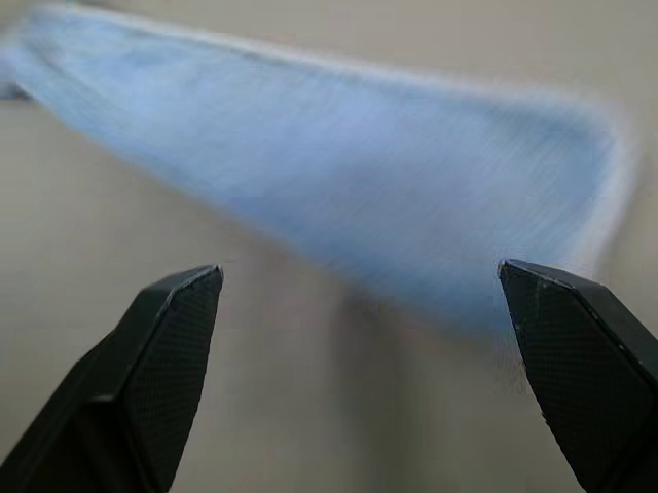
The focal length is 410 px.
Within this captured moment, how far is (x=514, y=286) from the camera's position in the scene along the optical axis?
94mm

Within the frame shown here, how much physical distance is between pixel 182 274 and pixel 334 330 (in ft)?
0.209

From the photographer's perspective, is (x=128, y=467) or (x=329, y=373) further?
(x=329, y=373)

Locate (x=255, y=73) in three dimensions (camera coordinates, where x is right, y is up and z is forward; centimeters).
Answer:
(-4.1, 10.5, 24.3)

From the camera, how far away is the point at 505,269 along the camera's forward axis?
9.9 centimetres

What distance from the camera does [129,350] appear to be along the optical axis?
0.061 meters

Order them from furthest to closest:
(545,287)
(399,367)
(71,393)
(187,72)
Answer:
(187,72)
(399,367)
(545,287)
(71,393)

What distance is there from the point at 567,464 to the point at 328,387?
64 millimetres

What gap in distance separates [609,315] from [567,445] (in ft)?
0.084

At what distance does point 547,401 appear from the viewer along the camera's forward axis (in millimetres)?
79

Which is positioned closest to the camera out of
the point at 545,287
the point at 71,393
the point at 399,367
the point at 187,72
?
the point at 71,393

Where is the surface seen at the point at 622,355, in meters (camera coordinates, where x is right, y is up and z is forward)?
(0.045, -0.017, 0.061)

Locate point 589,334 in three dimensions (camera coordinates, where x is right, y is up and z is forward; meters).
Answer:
(0.045, -0.015, 0.067)

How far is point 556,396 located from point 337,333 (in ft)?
0.236

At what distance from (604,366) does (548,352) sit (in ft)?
0.050

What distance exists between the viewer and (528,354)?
0.286 ft

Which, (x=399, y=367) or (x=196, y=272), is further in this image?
(x=399, y=367)

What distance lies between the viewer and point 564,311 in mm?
74

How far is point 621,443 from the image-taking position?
6.0 cm

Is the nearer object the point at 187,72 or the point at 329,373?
the point at 329,373

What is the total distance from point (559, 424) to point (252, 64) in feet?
0.807

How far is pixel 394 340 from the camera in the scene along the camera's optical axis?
0.432 feet

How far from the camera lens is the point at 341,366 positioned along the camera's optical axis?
12.9 centimetres
